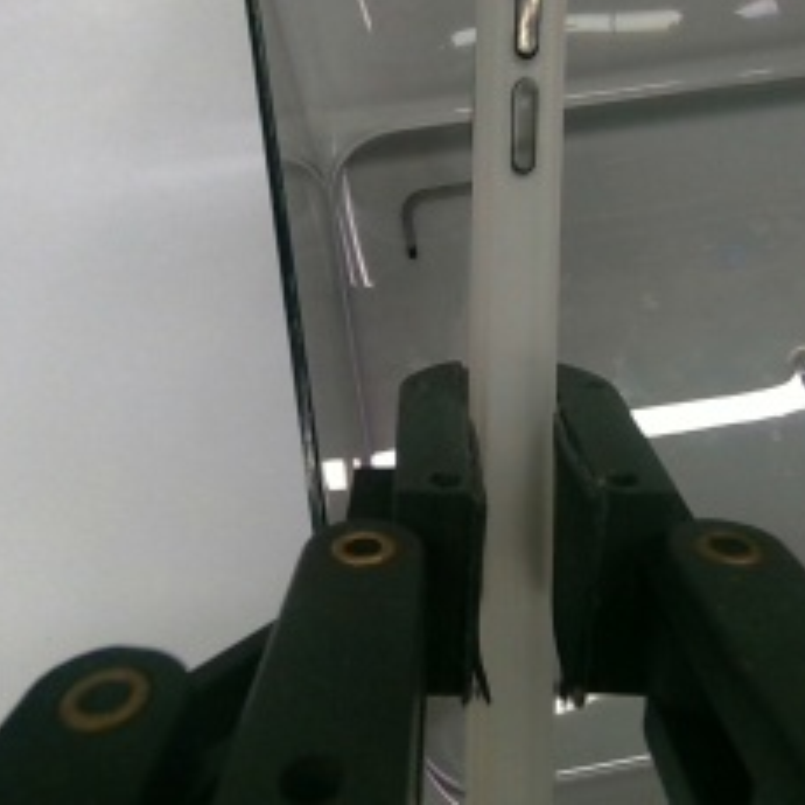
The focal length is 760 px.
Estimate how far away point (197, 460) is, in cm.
18.2
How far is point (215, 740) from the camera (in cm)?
6.3
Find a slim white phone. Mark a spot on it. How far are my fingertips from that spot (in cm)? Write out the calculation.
Where the fingertips would meet: at (493, 428), depth: about 11.2 cm
Slim white phone: at (516, 229), depth: about 9.3 cm
Ahead = object depth - fingertip depth = 9.3 - 11.2 = -1.9 cm
Right of the fingertips: about 0.1 cm
Down from the fingertips: about -2.6 cm
Total distance = sqrt(ahead^2 + right^2 + down^2) = sqrt((-1.9)^2 + 0.1^2 + (-2.6)^2) = 3.2 cm
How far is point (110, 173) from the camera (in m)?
0.200
